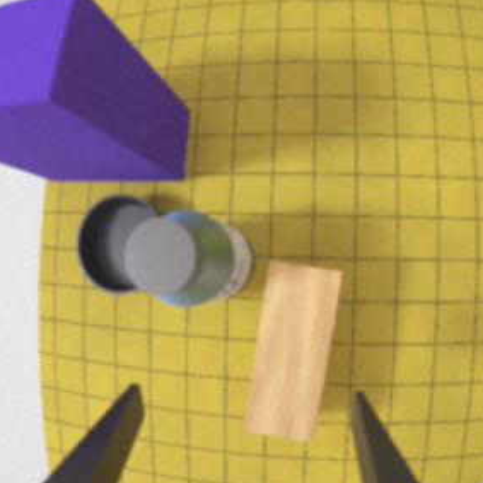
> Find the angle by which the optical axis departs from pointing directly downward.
around 12°
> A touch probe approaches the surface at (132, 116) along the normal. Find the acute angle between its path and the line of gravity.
around 90°
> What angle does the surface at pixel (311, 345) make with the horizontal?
around 0°
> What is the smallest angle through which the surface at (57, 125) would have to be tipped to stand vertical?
around 0°
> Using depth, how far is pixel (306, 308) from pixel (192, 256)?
around 6.7 cm
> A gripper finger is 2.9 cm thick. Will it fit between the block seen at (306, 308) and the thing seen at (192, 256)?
no
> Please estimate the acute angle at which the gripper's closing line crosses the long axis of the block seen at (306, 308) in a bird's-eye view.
around 82°
